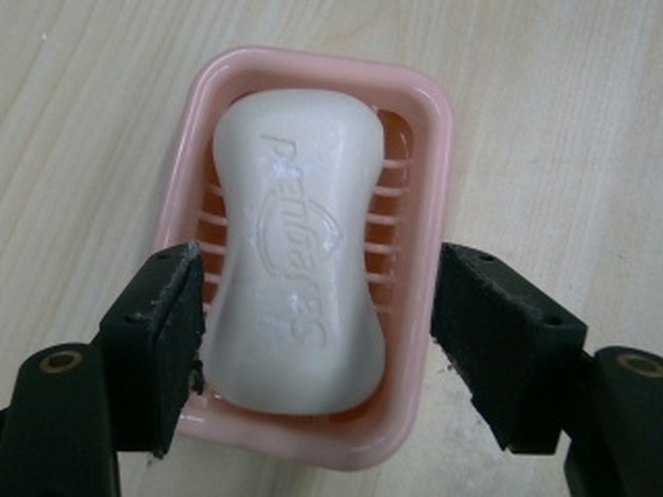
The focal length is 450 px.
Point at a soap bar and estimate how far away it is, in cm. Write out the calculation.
Pixel: (297, 249)
Endpoints: (293, 90), (293, 415)
Span in the image = 415 - 90 = 325 px
Actual span: about 9.0 cm
Depth = focal length * actual span / span in the image = 450 * 9.0 / 325 = 12.5 cm
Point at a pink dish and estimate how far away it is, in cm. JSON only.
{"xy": [429, 156], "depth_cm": 13.7}
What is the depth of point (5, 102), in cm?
18.7
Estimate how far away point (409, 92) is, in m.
0.141
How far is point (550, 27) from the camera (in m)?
0.175
